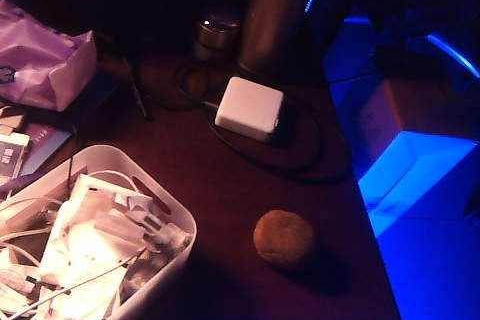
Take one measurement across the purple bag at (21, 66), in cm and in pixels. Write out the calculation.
Real size ≈ 9.9 cm
Edge pixels: (9, 100), (38, 21)
Apparent size = √((38 - 9)² + (100 - 21)²) = 84 px
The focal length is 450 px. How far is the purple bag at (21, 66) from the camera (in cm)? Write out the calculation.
Depth = focal length × real size / apparent size = 450 × 9.9 / 84 = 53.0 cm
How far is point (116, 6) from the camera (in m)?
0.715
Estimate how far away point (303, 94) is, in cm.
67.2
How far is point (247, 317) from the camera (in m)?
0.482
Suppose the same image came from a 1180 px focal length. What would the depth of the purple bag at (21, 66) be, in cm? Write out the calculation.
Depth = focal length × real size / apparent size = 1180 × 9.9 / 84 = 139.1 cm
